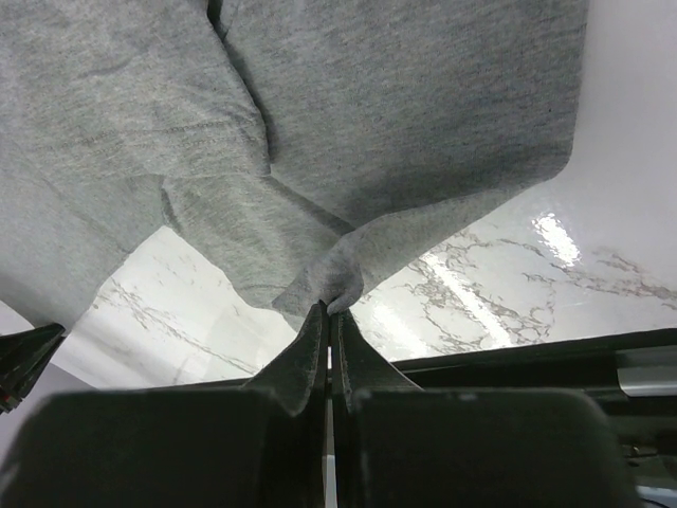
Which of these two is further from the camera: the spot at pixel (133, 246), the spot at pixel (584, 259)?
The spot at pixel (133, 246).
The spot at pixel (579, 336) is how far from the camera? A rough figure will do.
184 millimeters.
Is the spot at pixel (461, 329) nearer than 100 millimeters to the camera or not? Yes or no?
No.
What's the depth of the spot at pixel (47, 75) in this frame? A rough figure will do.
180 millimeters.
